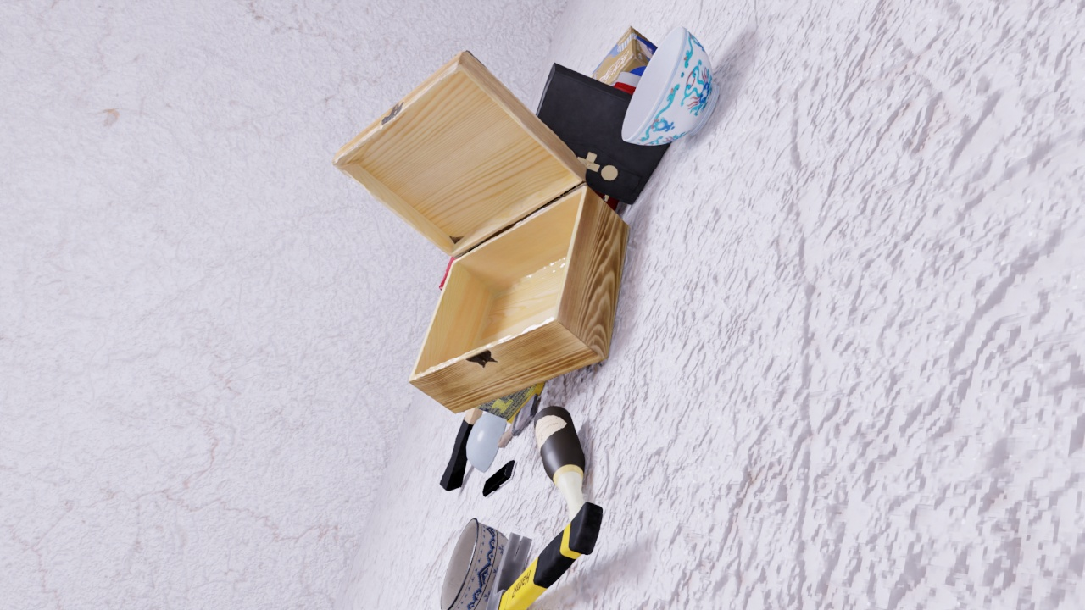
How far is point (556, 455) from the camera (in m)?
0.798
